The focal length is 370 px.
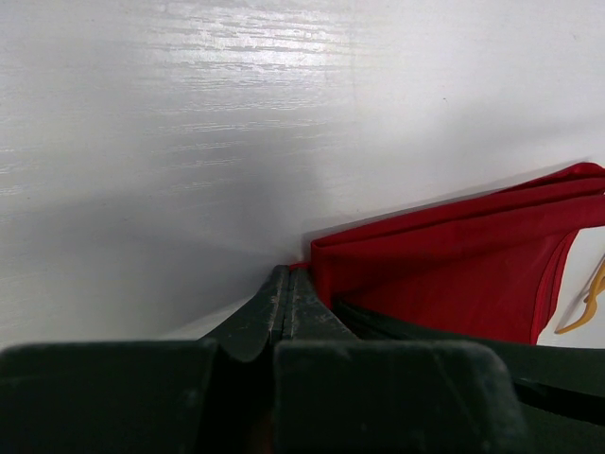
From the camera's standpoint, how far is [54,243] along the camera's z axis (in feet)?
0.332

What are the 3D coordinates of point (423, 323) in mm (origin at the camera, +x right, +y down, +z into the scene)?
(66, 50, 203)

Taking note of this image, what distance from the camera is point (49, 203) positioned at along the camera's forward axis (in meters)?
0.097

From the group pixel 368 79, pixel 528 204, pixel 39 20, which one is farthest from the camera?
pixel 528 204

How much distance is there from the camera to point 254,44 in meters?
0.107

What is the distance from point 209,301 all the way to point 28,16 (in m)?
0.095

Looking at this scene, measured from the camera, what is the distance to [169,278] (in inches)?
4.88

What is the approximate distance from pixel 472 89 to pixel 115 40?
0.466 feet

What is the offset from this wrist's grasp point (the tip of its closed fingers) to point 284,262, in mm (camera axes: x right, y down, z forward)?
(-3, -4, -3)

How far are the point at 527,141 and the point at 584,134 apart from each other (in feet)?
0.214

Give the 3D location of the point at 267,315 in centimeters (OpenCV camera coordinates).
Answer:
(-0.9, 2.1, 9.3)

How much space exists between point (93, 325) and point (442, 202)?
16.0 cm

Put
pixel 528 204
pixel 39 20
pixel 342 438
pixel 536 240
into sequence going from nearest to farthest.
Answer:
pixel 342 438 → pixel 39 20 → pixel 528 204 → pixel 536 240

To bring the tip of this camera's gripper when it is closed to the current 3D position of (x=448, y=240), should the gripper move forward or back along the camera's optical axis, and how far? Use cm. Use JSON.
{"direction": "forward", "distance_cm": 3.1}

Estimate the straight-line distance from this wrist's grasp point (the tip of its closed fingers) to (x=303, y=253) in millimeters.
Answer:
9

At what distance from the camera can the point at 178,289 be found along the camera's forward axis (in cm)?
12.7

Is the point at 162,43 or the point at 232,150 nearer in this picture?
the point at 162,43

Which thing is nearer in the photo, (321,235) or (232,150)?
(232,150)

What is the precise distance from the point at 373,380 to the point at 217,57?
0.327 ft

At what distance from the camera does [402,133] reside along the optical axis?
0.152m

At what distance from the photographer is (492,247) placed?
20.2 centimetres

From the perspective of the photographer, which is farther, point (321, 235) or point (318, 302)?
point (321, 235)

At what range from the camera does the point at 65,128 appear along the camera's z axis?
92mm

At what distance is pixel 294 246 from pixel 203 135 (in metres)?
0.056

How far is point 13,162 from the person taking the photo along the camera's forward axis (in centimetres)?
8.9

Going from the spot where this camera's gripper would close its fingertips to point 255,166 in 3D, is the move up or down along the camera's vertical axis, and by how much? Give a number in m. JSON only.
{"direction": "up", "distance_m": 0.038}

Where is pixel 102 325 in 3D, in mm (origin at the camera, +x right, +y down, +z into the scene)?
(-65, 30, 118)
